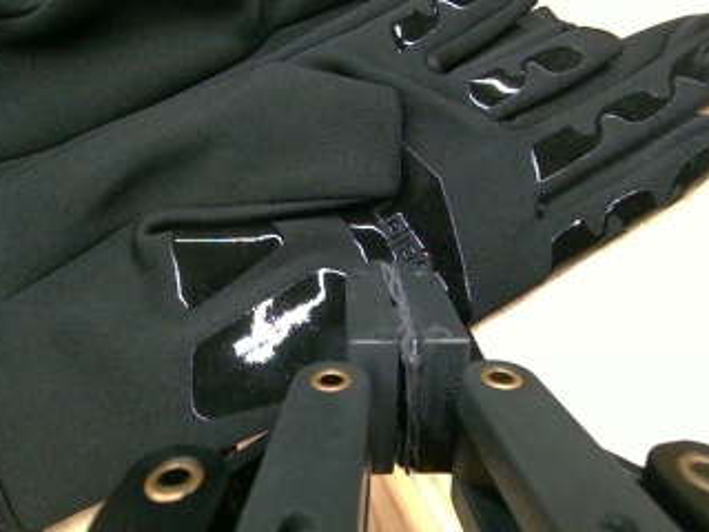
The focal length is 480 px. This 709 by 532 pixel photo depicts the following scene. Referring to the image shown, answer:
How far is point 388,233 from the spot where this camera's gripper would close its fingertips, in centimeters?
3.2

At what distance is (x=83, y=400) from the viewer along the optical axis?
11.6cm

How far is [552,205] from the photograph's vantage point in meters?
0.139

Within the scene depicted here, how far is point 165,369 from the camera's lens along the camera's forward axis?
0.119 m

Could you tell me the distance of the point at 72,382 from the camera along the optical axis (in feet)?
0.391

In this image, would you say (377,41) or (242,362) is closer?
(242,362)

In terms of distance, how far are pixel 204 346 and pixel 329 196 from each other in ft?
0.187

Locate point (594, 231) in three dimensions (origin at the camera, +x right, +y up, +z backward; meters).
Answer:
(0.067, 0.010, -0.135)

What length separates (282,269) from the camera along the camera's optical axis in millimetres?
131

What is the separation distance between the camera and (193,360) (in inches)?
4.70

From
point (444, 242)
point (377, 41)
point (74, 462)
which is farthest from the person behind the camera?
point (377, 41)

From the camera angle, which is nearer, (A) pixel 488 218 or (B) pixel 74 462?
(B) pixel 74 462

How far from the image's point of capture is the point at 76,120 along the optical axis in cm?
16.8

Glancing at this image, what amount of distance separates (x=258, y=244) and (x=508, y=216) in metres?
0.072

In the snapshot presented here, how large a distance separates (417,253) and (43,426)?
103 millimetres

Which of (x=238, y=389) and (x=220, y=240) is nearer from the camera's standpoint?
(x=238, y=389)

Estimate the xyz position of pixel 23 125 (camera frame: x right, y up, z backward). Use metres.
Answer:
(-0.115, 0.049, -0.165)

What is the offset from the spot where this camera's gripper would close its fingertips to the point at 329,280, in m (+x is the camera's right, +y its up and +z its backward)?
(-0.014, 0.003, -0.014)

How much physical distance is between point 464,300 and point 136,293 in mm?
90

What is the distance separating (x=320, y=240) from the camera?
0.138 m

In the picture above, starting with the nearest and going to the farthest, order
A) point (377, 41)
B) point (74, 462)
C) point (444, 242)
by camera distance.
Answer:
point (74, 462) < point (444, 242) < point (377, 41)

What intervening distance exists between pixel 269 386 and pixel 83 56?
14.1 centimetres

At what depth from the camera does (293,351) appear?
0.118 meters

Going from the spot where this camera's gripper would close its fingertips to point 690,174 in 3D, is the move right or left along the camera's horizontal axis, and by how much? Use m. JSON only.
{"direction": "right", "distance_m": 0.090}

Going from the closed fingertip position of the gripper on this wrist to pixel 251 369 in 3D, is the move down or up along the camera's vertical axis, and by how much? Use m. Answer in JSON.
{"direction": "down", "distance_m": 0.019}

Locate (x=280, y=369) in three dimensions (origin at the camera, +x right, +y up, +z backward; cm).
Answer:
(-1.8, -2.5, -11.7)
